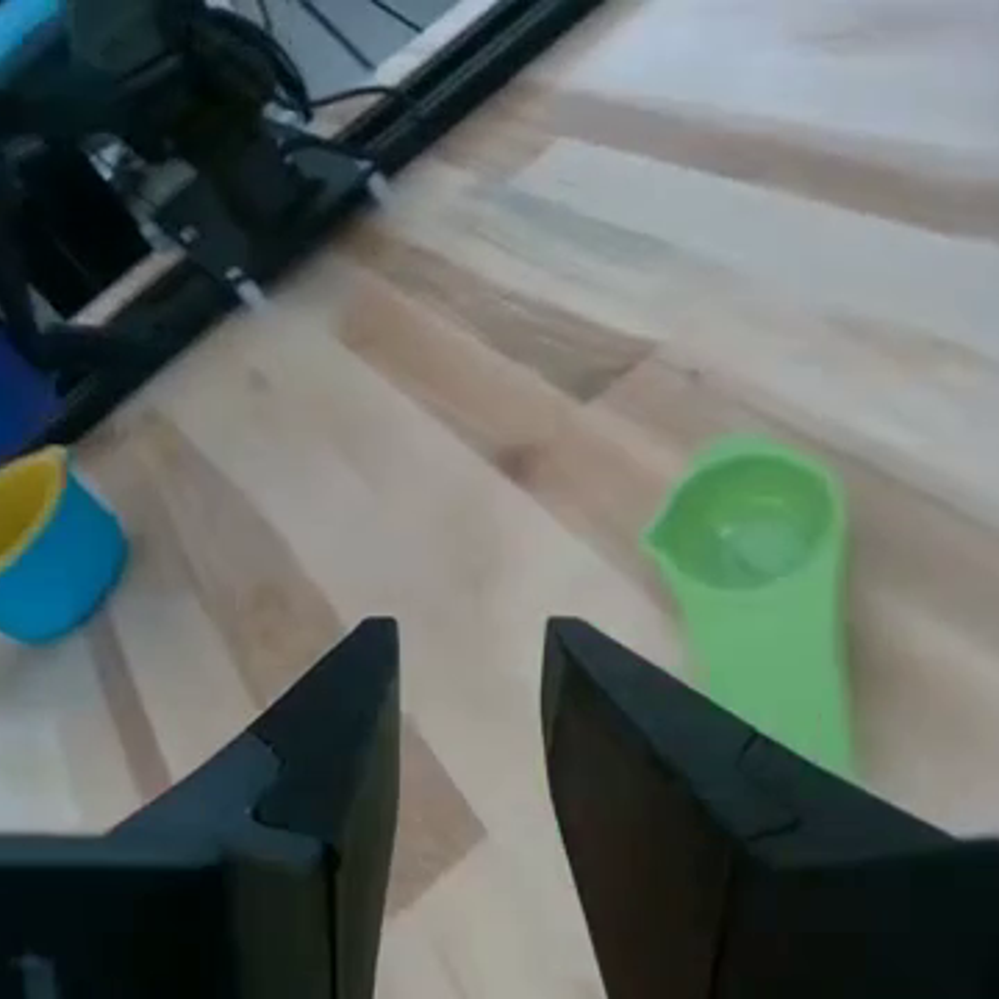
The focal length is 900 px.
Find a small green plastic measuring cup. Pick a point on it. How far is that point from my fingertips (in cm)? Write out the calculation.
Where the fingertips would meet: pixel (481, 660), depth ≈ 10.9 cm
Small green plastic measuring cup: pixel (745, 539), depth ≈ 27.4 cm
Forward = object depth − fingertip depth = 27.4 − 10.9 = 16.5 cm
Right of the fingertips ≈ 9.6 cm
Down from the fingertips ≈ -0.8 cm
Distance = √(forward² + right² + down²) = √(16.5² + 9.6² + (-0.8)²) = 19.1 cm
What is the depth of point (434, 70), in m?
0.626
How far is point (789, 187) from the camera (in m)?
0.387
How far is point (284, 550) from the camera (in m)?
0.403
